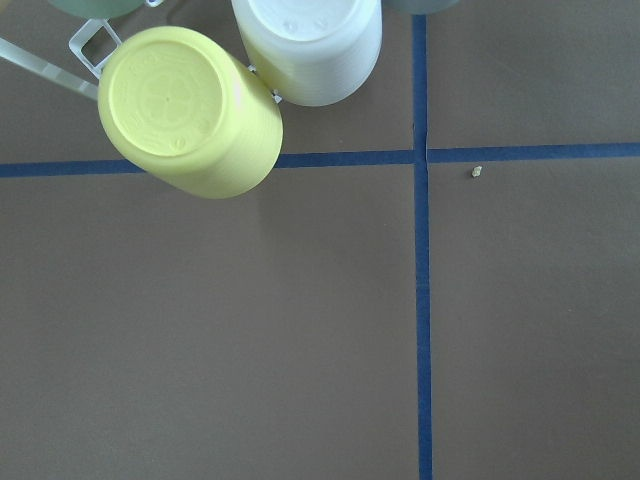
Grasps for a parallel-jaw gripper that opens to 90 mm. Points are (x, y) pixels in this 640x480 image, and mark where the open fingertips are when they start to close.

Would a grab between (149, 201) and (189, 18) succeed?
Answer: Yes

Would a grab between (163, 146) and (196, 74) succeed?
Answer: No

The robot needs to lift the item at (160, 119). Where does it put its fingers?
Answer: [[151, 195], [246, 42]]

